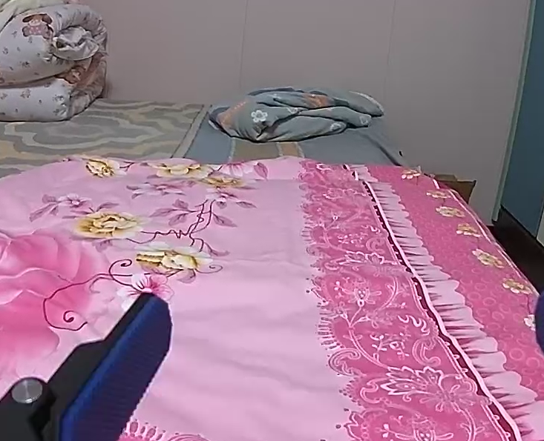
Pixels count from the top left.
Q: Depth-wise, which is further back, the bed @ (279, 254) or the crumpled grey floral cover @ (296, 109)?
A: crumpled grey floral cover
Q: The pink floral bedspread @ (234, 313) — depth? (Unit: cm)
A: 48.5
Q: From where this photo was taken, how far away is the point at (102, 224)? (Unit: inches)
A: 25.6
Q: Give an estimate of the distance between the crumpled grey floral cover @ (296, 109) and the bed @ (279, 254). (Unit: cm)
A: 87.2
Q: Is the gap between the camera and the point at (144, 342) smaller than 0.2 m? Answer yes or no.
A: Yes.
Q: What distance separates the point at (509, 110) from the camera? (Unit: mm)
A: 1776
